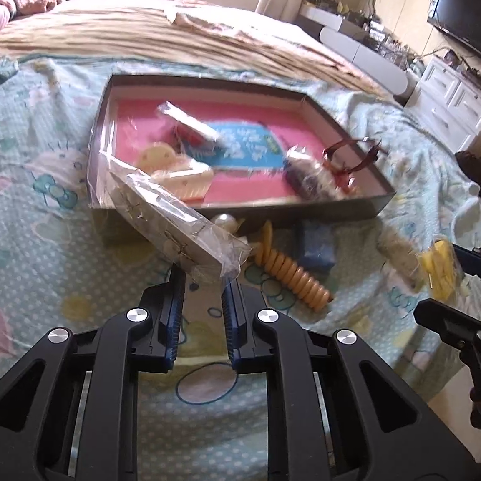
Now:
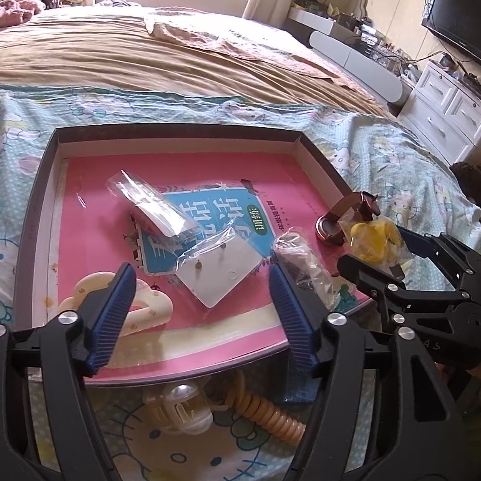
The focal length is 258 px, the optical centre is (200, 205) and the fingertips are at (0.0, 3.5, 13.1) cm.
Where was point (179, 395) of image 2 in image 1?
[221, 222]
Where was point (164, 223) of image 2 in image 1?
[203, 132]
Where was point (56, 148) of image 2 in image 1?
[110, 89]
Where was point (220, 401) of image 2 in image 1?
[251, 250]
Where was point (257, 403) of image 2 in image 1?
[282, 259]
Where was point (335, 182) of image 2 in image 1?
[336, 129]
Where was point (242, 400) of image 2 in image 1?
[269, 254]
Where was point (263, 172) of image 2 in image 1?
[274, 119]
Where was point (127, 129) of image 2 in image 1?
[168, 79]
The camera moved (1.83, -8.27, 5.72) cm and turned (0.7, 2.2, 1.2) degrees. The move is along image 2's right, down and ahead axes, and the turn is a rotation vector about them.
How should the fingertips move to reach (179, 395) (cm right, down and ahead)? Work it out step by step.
Same point in image 1: (221, 222)
Lens distortion: too large to triangulate
Depth by eye ~ 10.2 cm
Right of the camera ~ -1.0 cm
Down from the camera ~ 9.4 cm
From the fingertips = (right, down, depth) - fingertips = (-1.0, 9.4, 10.2) - (0.0, 3.5, 13.1) = (-1.0, 5.9, -2.9) cm
Would the fingertips close on that exact spot? no
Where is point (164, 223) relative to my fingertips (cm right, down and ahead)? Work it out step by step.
Same point in image 1: (203, 132)
Lens distortion: small
Corrected for the turn = (203, 132) rotated by (-0.7, -2.2, -1.2) degrees = (192, 135)
Shift in y = 135 - 223 = -88 px
Pixels from centre = 135 - 205 = -70 px
Depth = (focal length * move down - pixels from centre * move ahead) / shift = (258 * (-8.27) - (-70) * 5.72) / (-88) = (-2133.66 - (-400.4)) / (-88) = -1733.26 / (-88) = 19.7 cm
Right of the camera = (x - centre x) * depth / focal length = (164 - 200) * 19.7 / 258 = -2.7 cm
Down from the camera = (y - centre y) * depth / focal length = (223 - 205) * 19.7 / 258 = 1.4 cm
From the fingertips = (right, down, depth) - fingertips = (-2.7, 1.4, 19.7) - (0.0, 3.5, 13.1) = (-2.7, -2.1, 6.6) cm
Would the fingertips close on that exact spot? no
